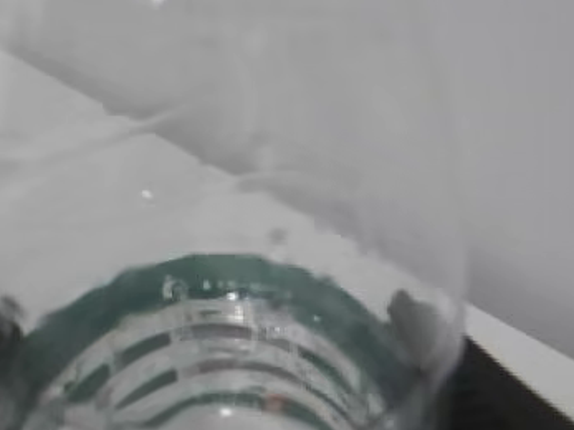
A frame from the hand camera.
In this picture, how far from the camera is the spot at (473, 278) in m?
0.393 m
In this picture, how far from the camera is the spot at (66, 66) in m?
0.388 m
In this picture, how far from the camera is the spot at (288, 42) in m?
0.350 m
